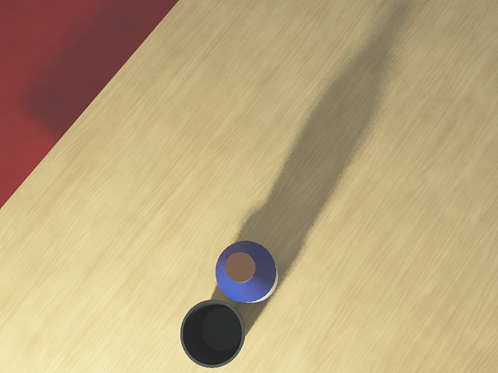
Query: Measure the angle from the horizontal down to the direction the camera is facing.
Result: 74 degrees
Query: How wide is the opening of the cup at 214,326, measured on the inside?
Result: 0.072 m
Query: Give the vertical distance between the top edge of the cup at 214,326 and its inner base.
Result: 0.085 m
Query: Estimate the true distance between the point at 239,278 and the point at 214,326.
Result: 0.206 m
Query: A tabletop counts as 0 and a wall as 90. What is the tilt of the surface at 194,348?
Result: 86 degrees
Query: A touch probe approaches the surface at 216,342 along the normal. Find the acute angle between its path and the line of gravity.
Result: 0 degrees
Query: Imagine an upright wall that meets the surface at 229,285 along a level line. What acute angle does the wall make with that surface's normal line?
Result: 61 degrees
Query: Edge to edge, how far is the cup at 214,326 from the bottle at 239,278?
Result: 0.009 m
